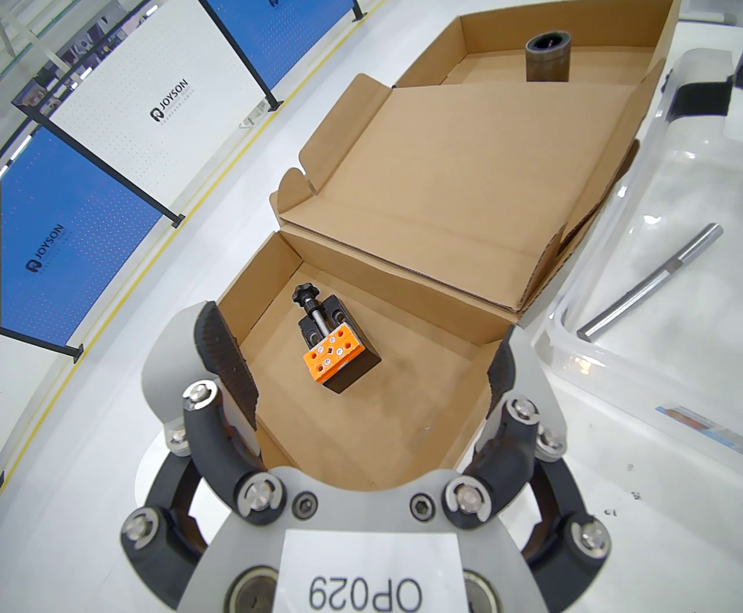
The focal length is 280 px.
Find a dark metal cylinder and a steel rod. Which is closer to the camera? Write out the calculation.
Dark metal cylinder: at (548, 59), depth: about 30.3 cm
Steel rod: at (649, 289), depth: about 20.7 cm
Depths: 20.7 < 30.3
Answer: steel rod
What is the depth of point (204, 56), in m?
1.949
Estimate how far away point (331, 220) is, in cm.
32.7
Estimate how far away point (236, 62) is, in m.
2.135
